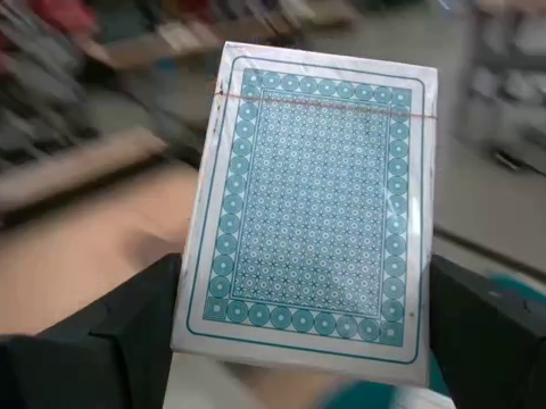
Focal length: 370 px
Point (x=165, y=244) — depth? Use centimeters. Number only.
41.7
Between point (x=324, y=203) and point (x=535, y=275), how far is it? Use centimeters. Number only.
173.3
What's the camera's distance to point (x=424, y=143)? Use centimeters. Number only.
10.2
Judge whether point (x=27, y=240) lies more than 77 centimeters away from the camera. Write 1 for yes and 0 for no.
0
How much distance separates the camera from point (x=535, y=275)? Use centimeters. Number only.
146.5
